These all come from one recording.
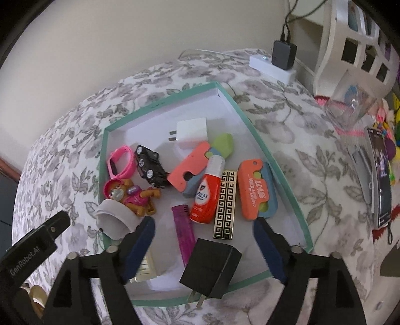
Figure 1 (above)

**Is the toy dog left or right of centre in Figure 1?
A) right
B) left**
B)

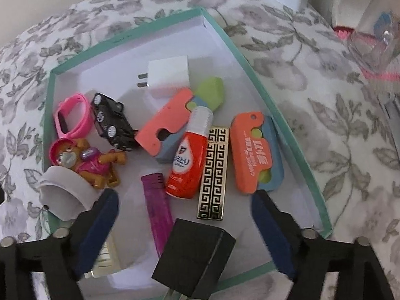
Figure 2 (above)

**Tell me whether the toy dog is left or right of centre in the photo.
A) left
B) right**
A)

